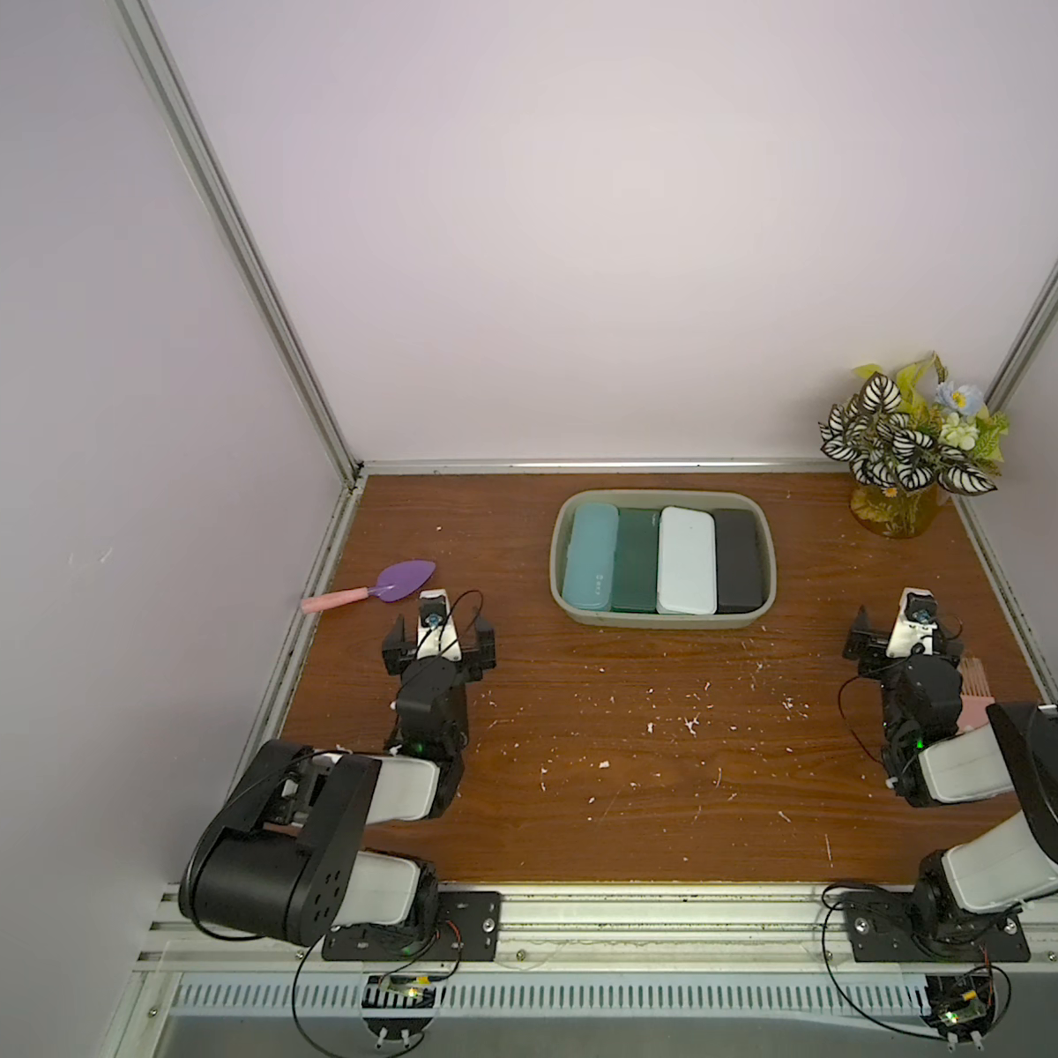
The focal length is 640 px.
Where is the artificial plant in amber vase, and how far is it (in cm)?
(907, 437), 88.8 cm
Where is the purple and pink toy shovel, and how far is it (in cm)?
(401, 578), 107.8 cm
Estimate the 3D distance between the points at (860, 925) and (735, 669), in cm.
34.6
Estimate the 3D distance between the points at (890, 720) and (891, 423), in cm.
42.4
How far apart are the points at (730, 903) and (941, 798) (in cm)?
29.3
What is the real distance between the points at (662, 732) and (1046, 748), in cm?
50.3
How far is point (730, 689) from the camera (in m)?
0.947
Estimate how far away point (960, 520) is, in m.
1.172
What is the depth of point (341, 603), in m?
1.044
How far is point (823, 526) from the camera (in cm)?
115.7
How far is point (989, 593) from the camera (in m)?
1.063
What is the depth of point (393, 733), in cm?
70.6
